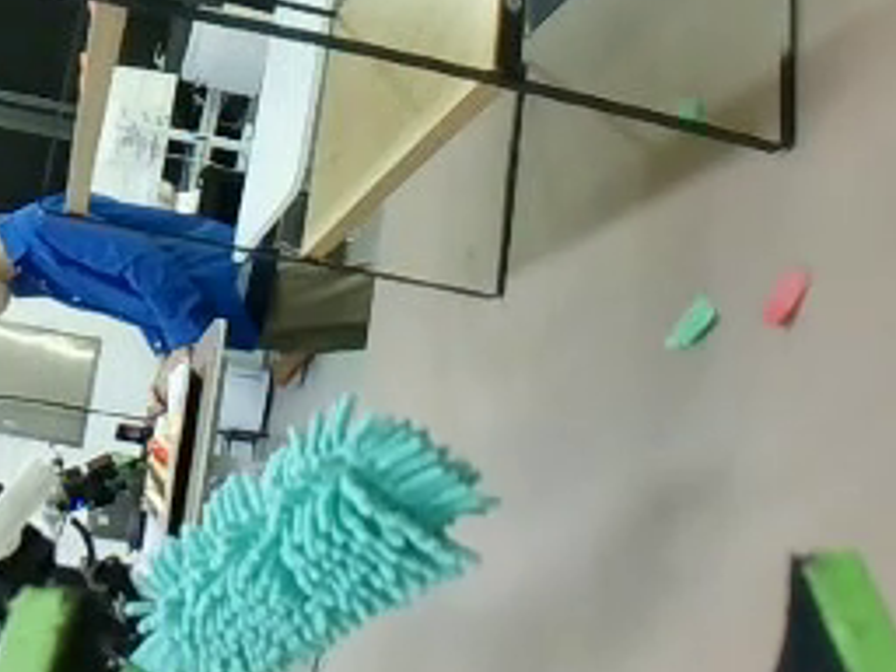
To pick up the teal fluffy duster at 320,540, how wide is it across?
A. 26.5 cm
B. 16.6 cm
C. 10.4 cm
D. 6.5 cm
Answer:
C
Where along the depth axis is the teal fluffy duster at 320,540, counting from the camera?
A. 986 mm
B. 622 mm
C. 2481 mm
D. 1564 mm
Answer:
B
